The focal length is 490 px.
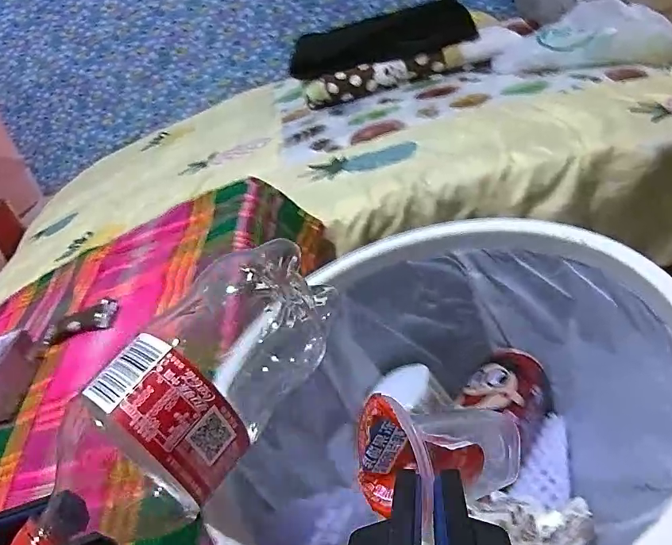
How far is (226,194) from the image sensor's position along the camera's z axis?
0.49 m

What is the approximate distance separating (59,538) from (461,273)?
0.26 metres

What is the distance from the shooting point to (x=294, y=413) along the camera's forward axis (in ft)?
0.90

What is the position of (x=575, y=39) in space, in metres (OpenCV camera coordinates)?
(0.440, -0.487, 0.811)

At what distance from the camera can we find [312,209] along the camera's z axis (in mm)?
602

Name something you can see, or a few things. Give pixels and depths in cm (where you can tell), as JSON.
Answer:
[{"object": "small figurine", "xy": [505, 382], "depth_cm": 27.4}, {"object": "clear plastic cup", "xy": [446, 446]}]

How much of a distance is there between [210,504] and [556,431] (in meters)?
0.21

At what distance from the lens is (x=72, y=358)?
0.35 meters

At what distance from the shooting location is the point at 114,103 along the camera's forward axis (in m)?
1.39

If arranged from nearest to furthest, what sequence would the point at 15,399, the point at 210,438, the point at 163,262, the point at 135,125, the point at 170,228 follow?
1. the point at 210,438
2. the point at 15,399
3. the point at 163,262
4. the point at 170,228
5. the point at 135,125

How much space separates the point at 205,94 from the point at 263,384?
142.6cm

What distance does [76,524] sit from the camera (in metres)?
0.12

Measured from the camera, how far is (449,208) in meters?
0.56

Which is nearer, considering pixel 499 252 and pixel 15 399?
pixel 499 252

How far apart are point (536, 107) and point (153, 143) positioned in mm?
1059

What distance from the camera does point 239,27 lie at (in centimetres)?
130.5

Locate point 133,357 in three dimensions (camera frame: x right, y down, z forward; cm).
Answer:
(-6.8, 2.5, 15.2)
